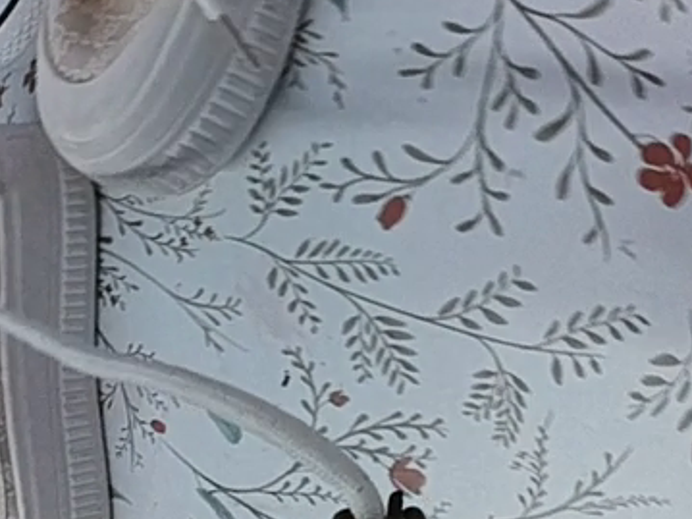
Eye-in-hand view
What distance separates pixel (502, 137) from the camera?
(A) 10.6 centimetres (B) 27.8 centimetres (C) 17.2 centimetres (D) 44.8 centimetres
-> C
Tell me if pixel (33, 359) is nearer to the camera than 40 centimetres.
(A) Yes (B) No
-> A
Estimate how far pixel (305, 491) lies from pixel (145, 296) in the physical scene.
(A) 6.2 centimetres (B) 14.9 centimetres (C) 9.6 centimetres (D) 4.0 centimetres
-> C
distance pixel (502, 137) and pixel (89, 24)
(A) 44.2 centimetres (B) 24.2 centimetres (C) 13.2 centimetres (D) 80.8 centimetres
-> C
